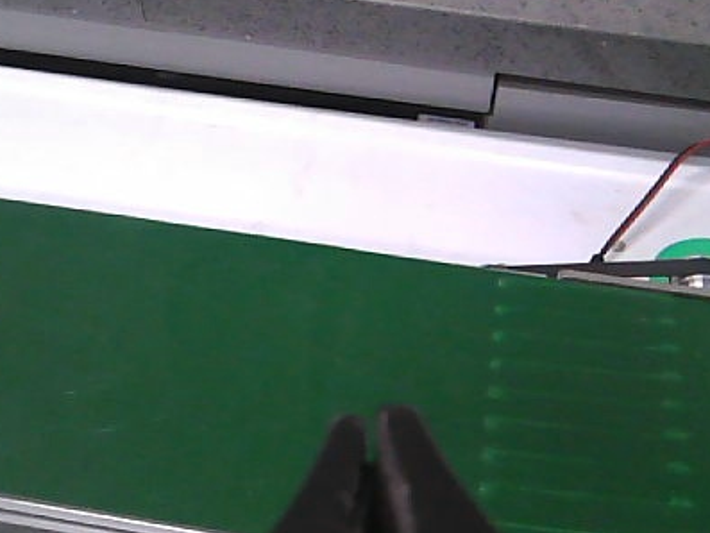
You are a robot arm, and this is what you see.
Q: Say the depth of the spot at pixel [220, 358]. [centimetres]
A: 37.4 cm.
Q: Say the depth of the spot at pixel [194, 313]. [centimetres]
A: 38.9 cm.
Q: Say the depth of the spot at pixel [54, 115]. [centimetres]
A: 57.1 cm.
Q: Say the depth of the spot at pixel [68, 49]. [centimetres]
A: 58.9 cm.
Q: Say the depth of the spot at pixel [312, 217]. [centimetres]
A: 51.9 cm.
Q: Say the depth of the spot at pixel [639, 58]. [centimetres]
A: 50.6 cm.
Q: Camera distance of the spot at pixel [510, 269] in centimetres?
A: 41.6 cm.
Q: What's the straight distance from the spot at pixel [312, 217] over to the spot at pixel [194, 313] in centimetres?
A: 14.7 cm.
